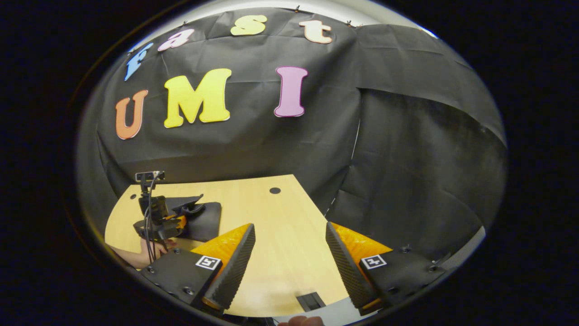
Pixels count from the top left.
Which one is more distant from the lens: the spot at [375, 249] or the spot at [286, 222]?
The spot at [286, 222]
What's the camera depth reading for the spot at [244, 175]? Measure in cm. Round it.
80 centimetres
Say how far the spot at [286, 222] is from the jeans seen at [206, 220]. Measure in cm. Round it.
30 centimetres
How far away does the jeans seen at [206, 220] sit from the point where this was shot? Measure in cm. Round it.
44 centimetres
Of the spot at [275, 209] and the spot at [245, 189], which has the smaller depth?
The spot at [275, 209]
